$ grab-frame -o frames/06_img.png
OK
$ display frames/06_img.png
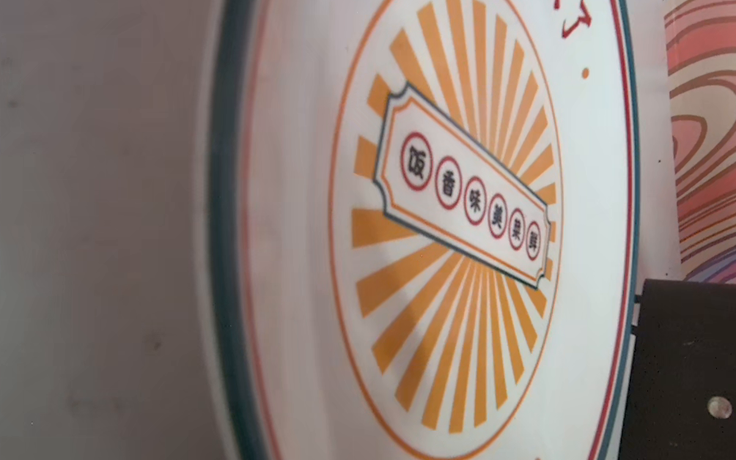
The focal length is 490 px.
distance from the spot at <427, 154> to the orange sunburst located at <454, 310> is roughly 36 mm
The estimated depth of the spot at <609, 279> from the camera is 183 mm.
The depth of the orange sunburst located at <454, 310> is 117 mm.
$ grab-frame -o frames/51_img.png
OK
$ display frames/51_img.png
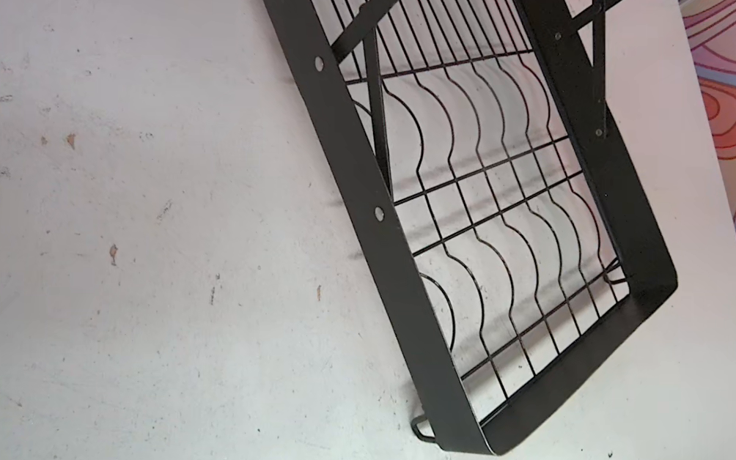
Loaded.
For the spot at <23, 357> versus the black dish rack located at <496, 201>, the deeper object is the black dish rack located at <496, 201>.
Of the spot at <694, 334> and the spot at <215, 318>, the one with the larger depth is the spot at <694, 334>.
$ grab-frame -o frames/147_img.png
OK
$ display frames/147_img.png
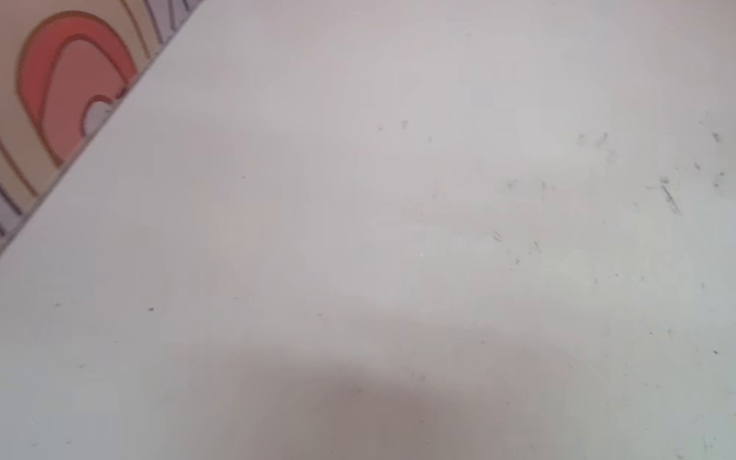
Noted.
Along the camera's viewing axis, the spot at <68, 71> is 341 mm out.
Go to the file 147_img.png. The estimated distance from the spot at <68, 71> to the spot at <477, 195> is 283 mm.
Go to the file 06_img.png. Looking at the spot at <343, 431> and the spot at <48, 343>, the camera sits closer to the spot at <48, 343>.
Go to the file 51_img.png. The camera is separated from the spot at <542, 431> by 400 mm.
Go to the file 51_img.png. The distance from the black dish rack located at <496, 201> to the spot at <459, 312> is 104 mm.
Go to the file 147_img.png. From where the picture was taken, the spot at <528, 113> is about 266 mm away.
